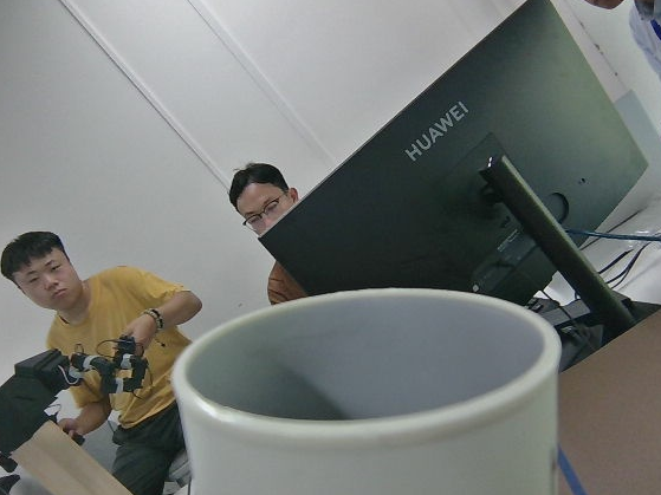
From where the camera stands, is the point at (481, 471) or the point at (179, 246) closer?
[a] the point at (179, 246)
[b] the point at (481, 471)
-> [b] the point at (481, 471)
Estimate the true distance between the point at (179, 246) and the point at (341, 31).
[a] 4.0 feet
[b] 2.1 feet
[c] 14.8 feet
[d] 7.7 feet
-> [a] 4.0 feet
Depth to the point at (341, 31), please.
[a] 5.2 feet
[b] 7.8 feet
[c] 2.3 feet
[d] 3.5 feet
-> [b] 7.8 feet
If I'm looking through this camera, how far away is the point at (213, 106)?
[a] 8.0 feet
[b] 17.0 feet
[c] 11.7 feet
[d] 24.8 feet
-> [a] 8.0 feet
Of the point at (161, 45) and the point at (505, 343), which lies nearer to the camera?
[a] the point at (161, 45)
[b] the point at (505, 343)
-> [b] the point at (505, 343)
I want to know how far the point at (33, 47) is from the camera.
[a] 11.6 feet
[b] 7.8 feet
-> [b] 7.8 feet
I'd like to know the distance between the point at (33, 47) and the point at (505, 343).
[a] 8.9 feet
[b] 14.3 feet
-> [a] 8.9 feet
